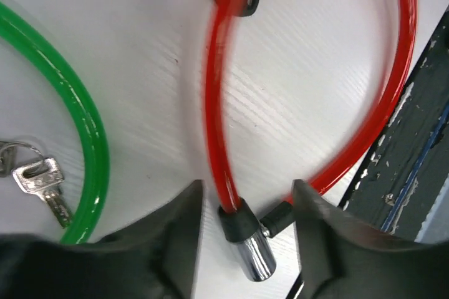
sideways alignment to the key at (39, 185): left by 108 mm
